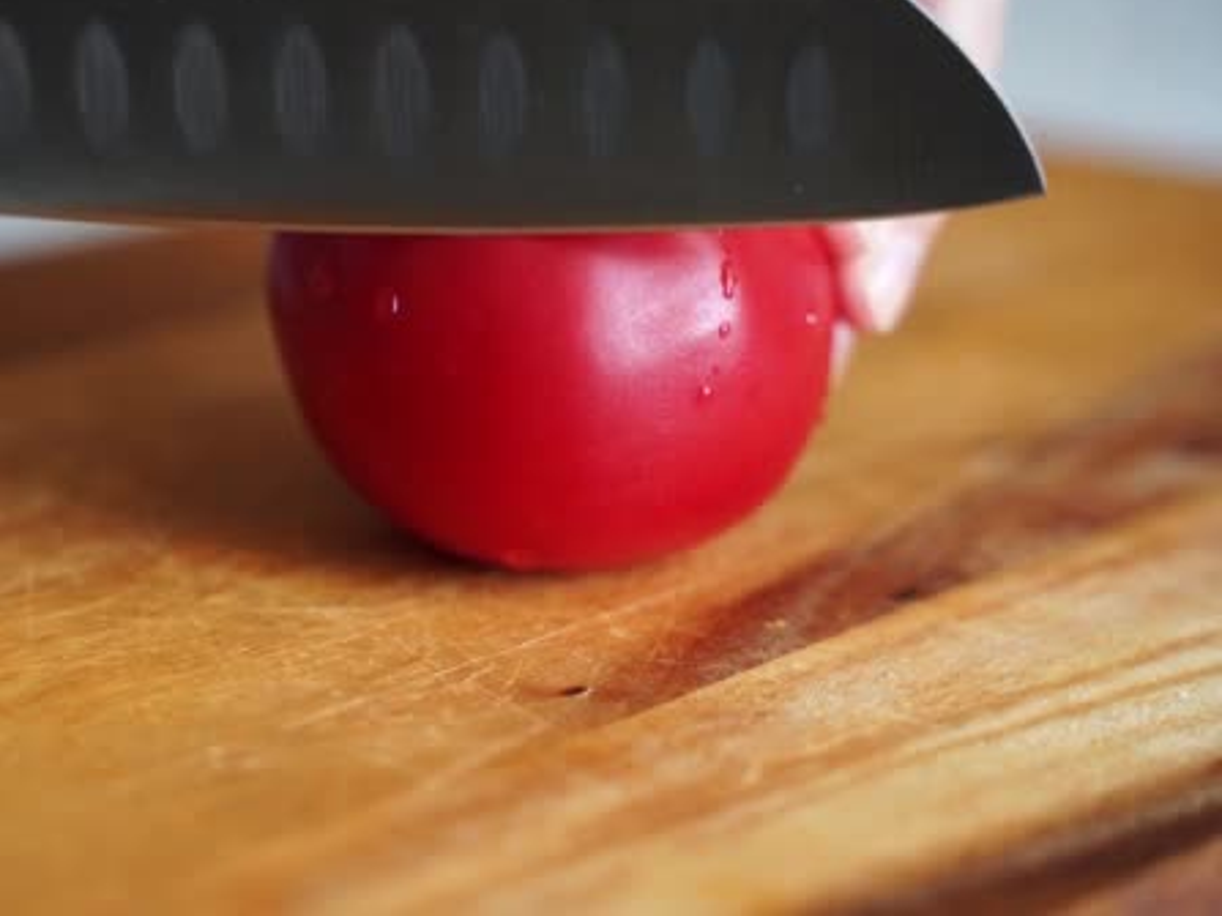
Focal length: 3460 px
1. How far is the red tomato from where the picture was taken? Roughly is fine. Spell it out.
Forty-three centimetres.
2. what depth is the point at 113,679 at
Roughly is fine. Spell it out.
Forty-two centimetres.
3. For this image, determine the depth of the point at 990,523. Roughly is fine. Spell it out.
Forty-seven centimetres.
4. If I'm looking through this camera, how far away is the point at 1073,632? Roughly is fine. Spell it out.
Forty-three centimetres.
5. How far is the red tomato at 561,378 from the point at 1073,632? Roughly is fine. Spell it out.
Seven centimetres.
6. Need depth of the point at 772,682 from the camera. Roughly is fine. Spell it out.
Forty-two centimetres.
7. Calculate the distance from the point at 772,682 to the point at 990,523. Roughly is fine. Spell it out.
Seven centimetres.
